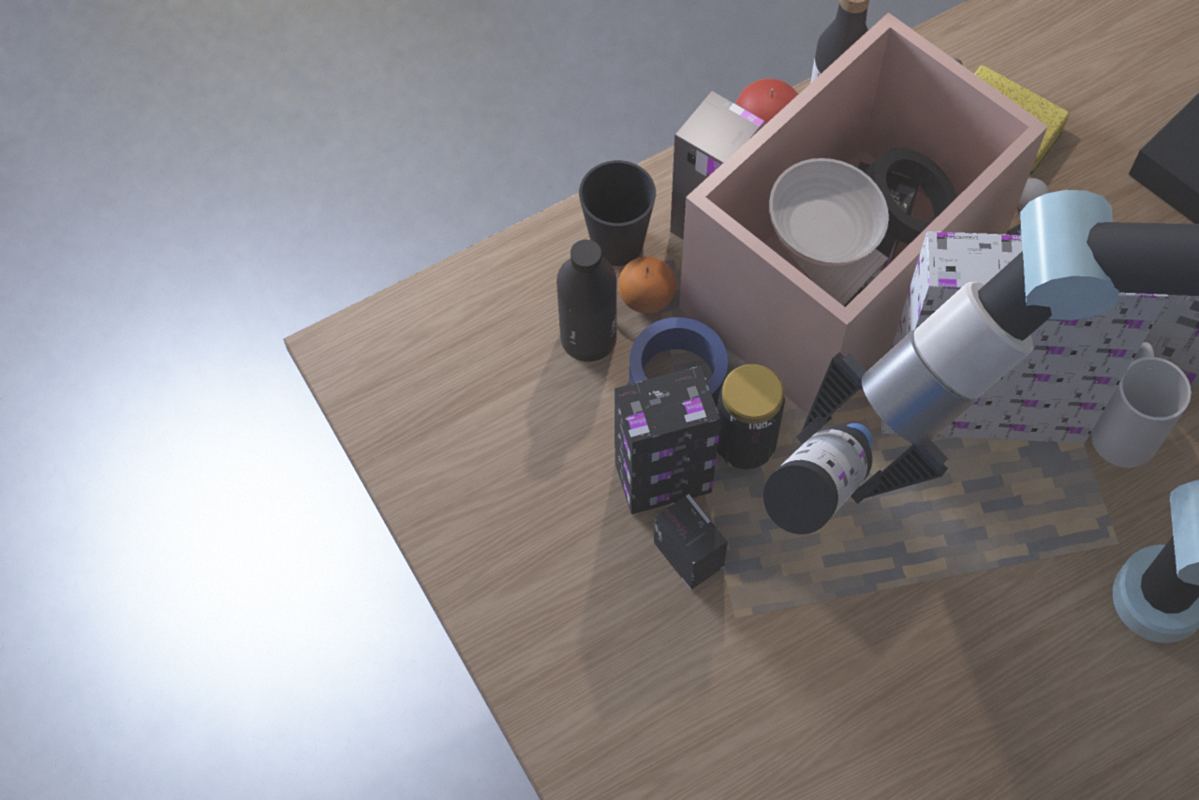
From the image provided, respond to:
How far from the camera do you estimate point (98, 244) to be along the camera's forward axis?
118.54 inches

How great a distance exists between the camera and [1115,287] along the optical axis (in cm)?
131.4

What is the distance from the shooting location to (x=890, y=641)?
1.71 meters

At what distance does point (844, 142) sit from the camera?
1.89 m

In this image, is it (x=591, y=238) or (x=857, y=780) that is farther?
(x=591, y=238)

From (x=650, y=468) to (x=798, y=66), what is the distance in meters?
1.66

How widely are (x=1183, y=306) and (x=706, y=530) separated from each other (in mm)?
513

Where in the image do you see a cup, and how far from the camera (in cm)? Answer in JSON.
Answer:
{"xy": [617, 203], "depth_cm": 188.5}

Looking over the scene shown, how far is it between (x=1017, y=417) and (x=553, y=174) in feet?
4.80

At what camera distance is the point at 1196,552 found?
5.013ft

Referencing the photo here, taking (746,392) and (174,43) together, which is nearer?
(746,392)

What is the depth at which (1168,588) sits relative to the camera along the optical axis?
1.63 m

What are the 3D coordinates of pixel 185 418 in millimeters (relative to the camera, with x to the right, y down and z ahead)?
(-675, 30, 2866)

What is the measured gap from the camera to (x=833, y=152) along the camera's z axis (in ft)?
6.16

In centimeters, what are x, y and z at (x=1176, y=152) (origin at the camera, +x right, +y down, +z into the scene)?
(62.0, -26.6, 188.7)

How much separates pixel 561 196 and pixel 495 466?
4.333 feet

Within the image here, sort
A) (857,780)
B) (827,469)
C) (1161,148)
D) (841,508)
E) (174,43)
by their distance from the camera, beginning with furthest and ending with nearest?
(174,43) > (1161,148) > (841,508) > (857,780) > (827,469)

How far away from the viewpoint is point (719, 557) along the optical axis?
1.70 meters

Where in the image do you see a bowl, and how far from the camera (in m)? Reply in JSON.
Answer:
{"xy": [828, 212], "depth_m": 1.739}
